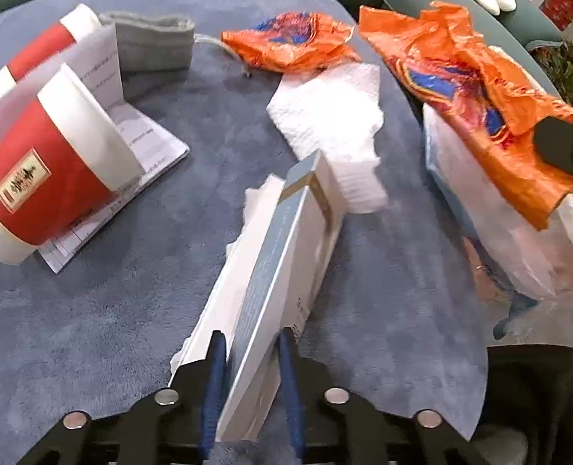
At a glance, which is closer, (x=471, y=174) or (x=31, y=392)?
(x=31, y=392)

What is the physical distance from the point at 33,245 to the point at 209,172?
111mm

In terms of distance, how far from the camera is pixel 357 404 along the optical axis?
70 mm

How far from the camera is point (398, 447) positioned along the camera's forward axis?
0.060m

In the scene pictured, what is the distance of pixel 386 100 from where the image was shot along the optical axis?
10.17 inches

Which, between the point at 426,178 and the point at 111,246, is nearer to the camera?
the point at 111,246

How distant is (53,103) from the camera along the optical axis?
0.095m

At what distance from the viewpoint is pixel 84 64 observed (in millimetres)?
122

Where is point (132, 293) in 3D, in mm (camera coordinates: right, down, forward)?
(-81, 31, 145)

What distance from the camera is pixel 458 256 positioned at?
211mm

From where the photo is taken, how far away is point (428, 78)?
11.5cm

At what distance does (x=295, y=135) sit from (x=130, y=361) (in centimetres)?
17.1

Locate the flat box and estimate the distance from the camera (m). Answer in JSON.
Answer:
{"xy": [279, 264], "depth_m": 0.119}

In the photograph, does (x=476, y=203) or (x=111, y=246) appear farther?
(x=476, y=203)

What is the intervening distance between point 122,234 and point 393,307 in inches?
6.57

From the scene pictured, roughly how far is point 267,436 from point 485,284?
217 mm

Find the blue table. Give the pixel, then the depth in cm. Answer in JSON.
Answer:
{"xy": [0, 309], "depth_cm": 11.6}

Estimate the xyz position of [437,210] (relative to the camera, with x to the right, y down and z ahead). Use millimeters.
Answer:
(119, -19, 221)

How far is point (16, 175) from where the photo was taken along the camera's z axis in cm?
9.2
